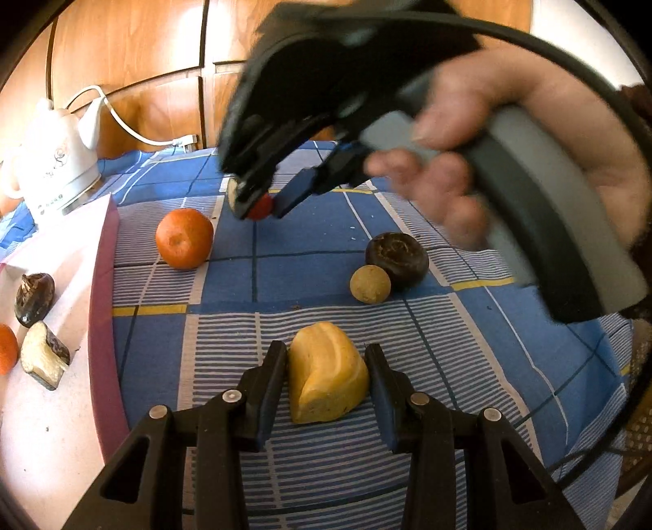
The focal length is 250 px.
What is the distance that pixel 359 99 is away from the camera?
0.074 metres

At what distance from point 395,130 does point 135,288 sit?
177 millimetres

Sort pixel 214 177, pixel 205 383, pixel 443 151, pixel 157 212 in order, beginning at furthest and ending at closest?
pixel 214 177, pixel 157 212, pixel 205 383, pixel 443 151

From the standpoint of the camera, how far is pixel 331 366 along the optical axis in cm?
9.5

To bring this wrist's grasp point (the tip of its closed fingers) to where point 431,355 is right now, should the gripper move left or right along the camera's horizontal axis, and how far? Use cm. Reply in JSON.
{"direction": "right", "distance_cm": 6.2}

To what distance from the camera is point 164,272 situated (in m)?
0.152

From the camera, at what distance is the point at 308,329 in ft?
0.379

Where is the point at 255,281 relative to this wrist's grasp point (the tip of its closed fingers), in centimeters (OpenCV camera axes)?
(-4.4, -3.6, 2.7)

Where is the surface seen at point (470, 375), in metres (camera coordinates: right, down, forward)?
(0.084, 0.052, 0.119)

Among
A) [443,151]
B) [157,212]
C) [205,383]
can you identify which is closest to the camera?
[443,151]

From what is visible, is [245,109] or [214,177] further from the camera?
[214,177]

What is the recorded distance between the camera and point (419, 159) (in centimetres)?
7.2

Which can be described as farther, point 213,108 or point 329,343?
point 213,108

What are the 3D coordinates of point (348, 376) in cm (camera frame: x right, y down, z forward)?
(1.0, 3.6, 9.4)

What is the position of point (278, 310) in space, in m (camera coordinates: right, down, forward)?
(-0.026, 0.015, 0.143)

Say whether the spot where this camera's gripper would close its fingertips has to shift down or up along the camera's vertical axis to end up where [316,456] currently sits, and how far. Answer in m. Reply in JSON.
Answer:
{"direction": "down", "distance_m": 0.037}

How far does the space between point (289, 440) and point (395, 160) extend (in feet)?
0.382

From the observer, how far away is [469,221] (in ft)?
0.210

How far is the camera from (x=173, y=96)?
297mm

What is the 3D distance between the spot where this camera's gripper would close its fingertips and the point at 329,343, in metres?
0.027

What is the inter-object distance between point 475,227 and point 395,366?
0.279ft

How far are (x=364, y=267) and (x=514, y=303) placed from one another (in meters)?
0.140

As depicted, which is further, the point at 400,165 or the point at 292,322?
the point at 292,322

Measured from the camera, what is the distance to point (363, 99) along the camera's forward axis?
0.243 feet

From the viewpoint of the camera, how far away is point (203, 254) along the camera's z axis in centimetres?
15.3

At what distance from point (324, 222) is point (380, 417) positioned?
0.566 feet

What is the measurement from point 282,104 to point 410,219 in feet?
0.620
